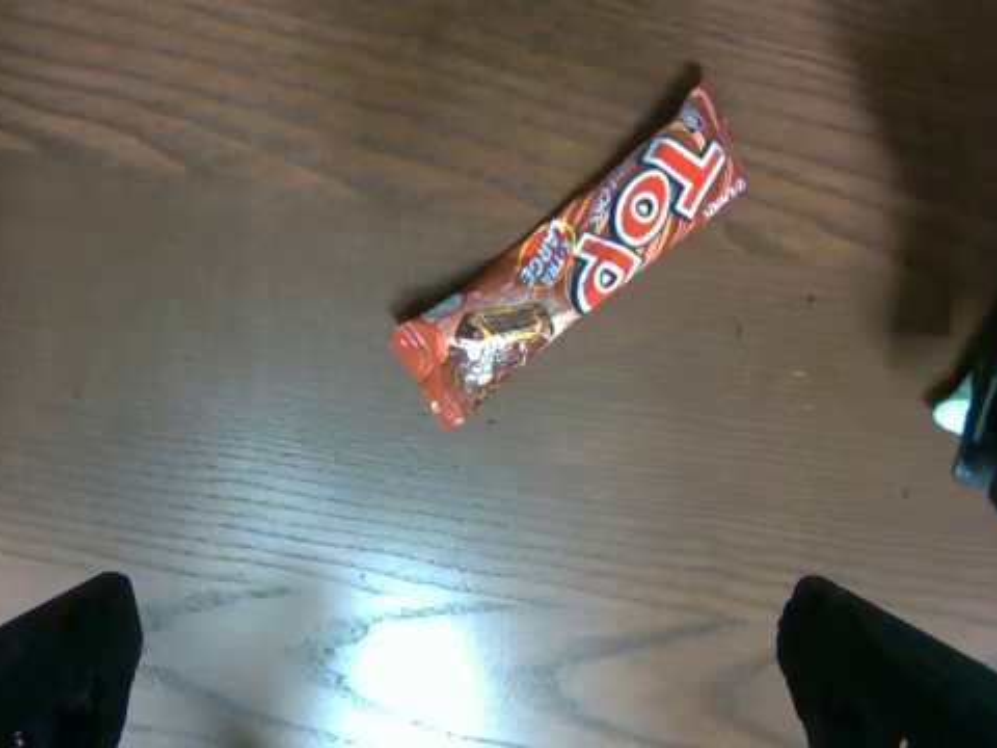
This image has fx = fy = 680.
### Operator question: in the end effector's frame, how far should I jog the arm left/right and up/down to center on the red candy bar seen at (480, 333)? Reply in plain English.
Go 1 cm to the right and 4 cm down.

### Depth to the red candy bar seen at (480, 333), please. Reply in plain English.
Estimated at 28 cm.

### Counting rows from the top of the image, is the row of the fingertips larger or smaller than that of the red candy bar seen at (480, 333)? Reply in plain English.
The row number is larger for the fingertips.

